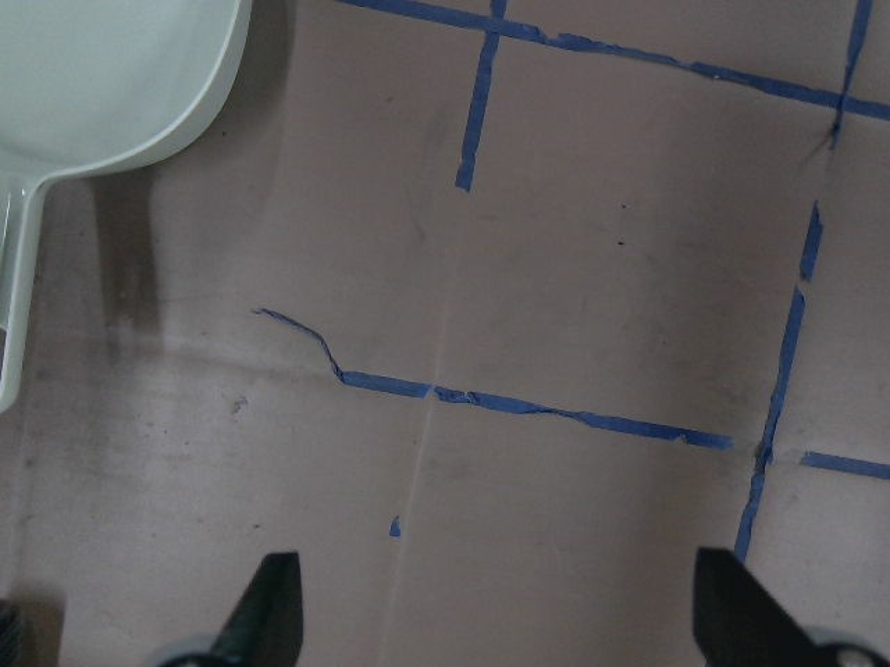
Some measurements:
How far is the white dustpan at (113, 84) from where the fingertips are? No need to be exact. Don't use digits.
thirty-nine centimetres

